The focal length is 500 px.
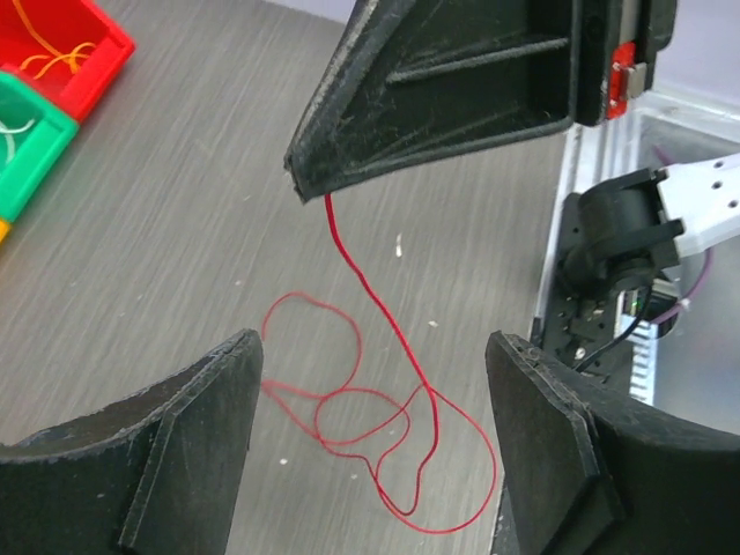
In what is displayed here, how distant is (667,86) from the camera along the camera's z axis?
622 millimetres

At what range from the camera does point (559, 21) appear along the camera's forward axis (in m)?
0.126

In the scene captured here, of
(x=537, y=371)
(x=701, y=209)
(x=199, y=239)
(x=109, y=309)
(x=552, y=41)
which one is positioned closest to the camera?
(x=537, y=371)

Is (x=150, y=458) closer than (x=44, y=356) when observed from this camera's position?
Yes

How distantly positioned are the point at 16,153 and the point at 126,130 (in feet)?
0.353

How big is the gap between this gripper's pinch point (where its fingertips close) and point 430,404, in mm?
330

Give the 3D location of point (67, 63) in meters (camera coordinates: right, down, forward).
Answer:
(-0.339, -0.241, 0.571)

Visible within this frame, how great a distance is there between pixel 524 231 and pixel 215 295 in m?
0.327

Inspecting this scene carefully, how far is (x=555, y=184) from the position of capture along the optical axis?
56.4cm

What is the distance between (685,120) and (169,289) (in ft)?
2.099

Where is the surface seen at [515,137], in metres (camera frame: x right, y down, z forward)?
(0.042, -0.040, 0.142)

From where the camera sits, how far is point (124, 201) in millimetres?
518

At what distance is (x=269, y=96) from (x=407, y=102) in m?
0.497

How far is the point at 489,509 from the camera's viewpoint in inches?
16.83

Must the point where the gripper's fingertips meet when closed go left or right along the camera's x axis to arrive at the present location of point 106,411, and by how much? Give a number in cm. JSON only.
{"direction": "left", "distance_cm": 4.9}

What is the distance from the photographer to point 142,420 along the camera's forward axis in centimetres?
8.2

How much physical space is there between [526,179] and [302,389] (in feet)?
1.110

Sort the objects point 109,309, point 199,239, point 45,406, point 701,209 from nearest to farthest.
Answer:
1. point 701,209
2. point 45,406
3. point 109,309
4. point 199,239

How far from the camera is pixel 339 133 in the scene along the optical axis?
127 mm

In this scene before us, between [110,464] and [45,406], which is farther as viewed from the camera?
[45,406]

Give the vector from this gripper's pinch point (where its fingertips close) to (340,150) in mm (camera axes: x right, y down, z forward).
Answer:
(-11, -52, -19)

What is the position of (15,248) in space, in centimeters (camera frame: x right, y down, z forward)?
(-34.0, -2.8, 49.1)

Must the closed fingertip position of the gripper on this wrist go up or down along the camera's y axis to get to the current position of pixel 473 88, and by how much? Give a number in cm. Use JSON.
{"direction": "up", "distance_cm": 7.1}

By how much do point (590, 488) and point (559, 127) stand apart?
101mm

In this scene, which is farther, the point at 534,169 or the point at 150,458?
the point at 534,169

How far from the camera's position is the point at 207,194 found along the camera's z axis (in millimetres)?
528

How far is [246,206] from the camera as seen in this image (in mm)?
526
